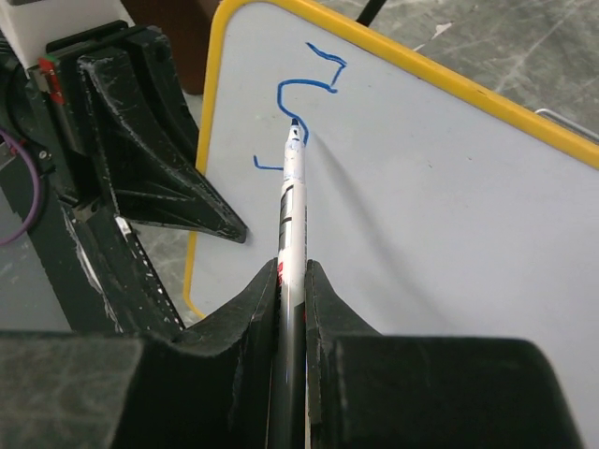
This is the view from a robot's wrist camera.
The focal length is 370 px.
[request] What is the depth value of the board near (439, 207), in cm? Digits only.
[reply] 16.3
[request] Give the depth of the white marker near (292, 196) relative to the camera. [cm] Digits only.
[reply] 13.4
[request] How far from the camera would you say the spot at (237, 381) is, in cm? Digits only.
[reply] 6.2
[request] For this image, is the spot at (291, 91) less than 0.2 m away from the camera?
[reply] Yes
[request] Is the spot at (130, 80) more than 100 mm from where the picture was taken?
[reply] Yes
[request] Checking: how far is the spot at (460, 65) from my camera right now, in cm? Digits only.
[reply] 38.8
